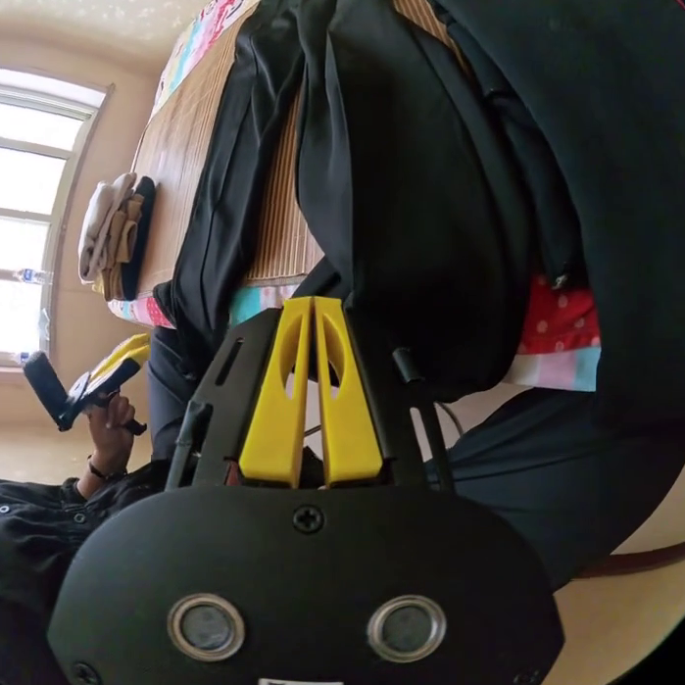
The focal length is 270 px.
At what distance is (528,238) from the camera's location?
15.2 cm

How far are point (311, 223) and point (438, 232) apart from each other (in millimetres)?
127

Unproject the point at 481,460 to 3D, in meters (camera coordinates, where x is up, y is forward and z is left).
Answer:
(-0.120, 0.249, -0.142)

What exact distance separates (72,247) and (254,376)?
79.23 inches

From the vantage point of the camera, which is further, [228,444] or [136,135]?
[136,135]

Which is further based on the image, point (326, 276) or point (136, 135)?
point (136, 135)

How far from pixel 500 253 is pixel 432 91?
0.158 metres

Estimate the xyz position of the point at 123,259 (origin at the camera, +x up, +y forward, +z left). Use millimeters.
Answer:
(233, 620, 649)

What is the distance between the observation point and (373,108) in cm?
18.7

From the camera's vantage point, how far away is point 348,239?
174 mm

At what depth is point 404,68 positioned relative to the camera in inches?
6.88

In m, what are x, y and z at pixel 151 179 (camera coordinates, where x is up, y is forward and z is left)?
(0.516, 0.639, 0.612)

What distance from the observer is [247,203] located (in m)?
0.328

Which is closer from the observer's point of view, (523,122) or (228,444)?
(228,444)

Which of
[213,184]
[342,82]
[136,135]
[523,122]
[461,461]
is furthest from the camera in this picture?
[136,135]

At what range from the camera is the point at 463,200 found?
169mm

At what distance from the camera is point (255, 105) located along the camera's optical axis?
12.54 inches

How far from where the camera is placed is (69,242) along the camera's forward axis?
106.8cm

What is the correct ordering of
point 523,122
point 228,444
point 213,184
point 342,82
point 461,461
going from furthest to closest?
point 213,184 > point 461,461 > point 342,82 > point 523,122 > point 228,444

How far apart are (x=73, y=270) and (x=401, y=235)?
1984mm

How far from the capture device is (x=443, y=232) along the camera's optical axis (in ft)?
0.572

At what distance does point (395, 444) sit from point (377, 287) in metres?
0.122

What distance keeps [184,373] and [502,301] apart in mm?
563
